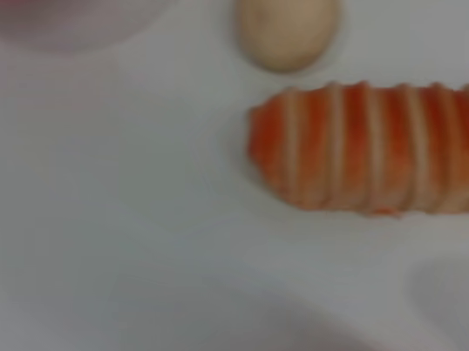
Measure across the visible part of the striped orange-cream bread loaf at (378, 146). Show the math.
Physical size ≈ 5.9 cm
Edge pixels: (378, 88), (378, 212)
Size in pixels = 212 - 88 = 124 px
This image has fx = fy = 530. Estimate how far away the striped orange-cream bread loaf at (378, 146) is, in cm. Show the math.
Depth = focal length × physical size / size in pixels = 530 × 5.9 / 124 = 25.2 cm
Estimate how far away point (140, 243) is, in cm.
27.0
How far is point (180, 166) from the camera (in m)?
0.28
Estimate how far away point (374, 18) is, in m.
0.32
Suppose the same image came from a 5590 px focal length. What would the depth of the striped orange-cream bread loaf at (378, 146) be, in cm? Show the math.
Depth = focal length × physical size / size in pixels = 5590 × 5.9 / 124 = 266.0 cm
